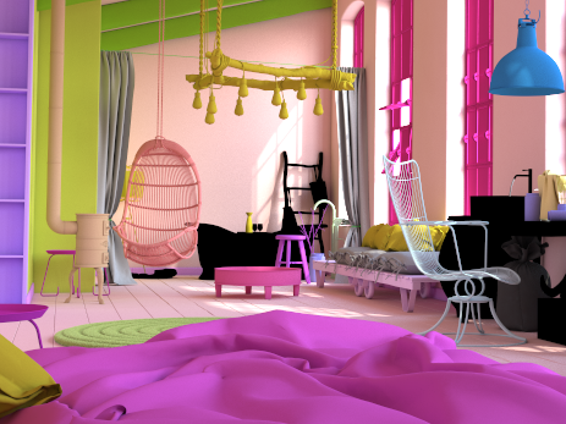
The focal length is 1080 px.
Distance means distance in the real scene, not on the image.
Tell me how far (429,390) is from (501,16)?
741 centimetres

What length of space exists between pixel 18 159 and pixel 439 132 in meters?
4.12

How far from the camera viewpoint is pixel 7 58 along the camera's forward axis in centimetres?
959

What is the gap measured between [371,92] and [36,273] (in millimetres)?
4652

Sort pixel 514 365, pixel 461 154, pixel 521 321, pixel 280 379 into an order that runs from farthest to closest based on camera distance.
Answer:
pixel 461 154 → pixel 521 321 → pixel 514 365 → pixel 280 379

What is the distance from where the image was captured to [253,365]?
279cm

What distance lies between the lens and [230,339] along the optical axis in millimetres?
3169

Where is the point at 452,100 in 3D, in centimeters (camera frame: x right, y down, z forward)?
(171, -112, 1078)

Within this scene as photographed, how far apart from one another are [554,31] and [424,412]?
6.63 metres

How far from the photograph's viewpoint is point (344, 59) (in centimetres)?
1508

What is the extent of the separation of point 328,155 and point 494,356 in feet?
30.5

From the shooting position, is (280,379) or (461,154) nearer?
(280,379)

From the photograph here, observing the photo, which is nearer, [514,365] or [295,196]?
[514,365]

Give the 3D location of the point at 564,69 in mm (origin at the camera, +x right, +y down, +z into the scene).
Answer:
(2259, -1149, 8530)

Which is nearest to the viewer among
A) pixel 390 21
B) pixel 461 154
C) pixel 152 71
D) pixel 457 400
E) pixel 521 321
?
pixel 457 400

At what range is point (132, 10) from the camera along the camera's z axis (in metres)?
12.8

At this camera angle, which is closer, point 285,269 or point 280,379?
point 280,379

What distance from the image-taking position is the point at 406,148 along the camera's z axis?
12746 mm

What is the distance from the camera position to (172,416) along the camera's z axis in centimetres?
217

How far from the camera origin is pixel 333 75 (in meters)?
10.7

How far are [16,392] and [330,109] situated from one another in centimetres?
1307

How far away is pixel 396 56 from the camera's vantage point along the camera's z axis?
1318cm

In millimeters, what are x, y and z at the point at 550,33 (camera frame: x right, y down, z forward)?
(2146, -1431, 8509)
